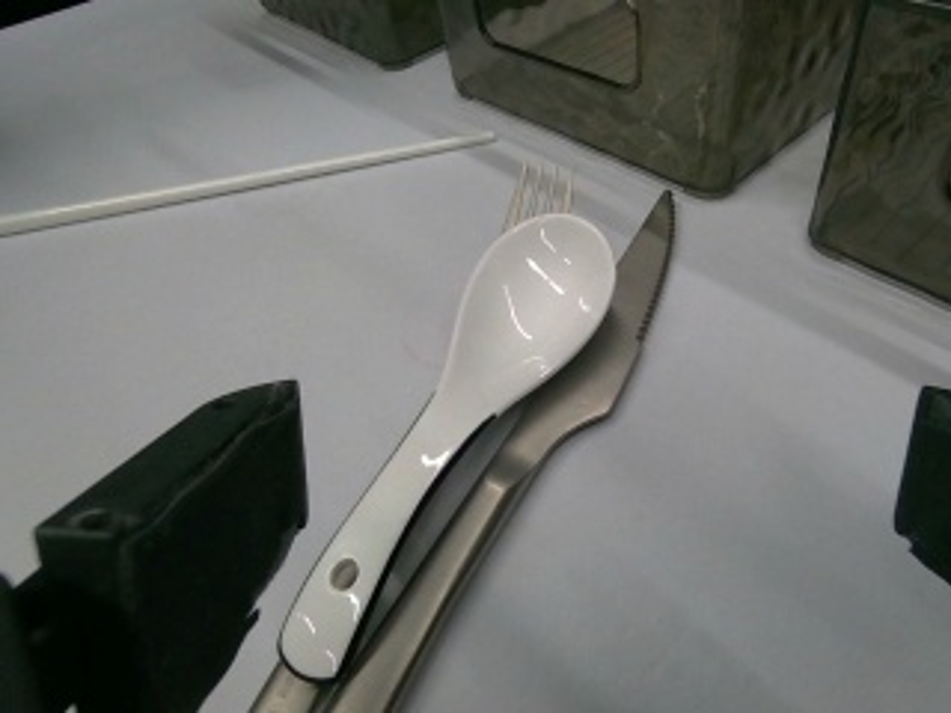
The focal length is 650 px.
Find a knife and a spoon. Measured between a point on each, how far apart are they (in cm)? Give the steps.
Knife: pixel (572, 402), depth ≈ 17.4 cm
Spoon: pixel (542, 283), depth ≈ 18.4 cm
Offset across the image ≈ 3.4 cm
Depth offset = 18.4 − 17.4 = 1.0 cm
Straight-line distance = √(offset across the image² + depth offset²) = √(3.4² + 1.0²) = 3.5 cm
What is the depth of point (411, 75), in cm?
32.2
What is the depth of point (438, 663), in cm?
13.5
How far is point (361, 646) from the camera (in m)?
0.137
